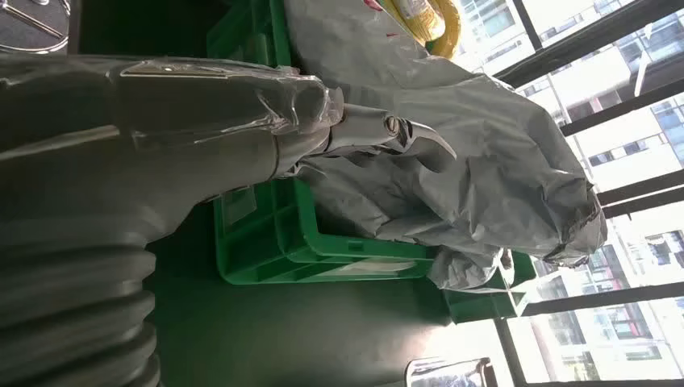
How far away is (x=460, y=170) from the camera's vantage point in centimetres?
23.0

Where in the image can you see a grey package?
[483,170]
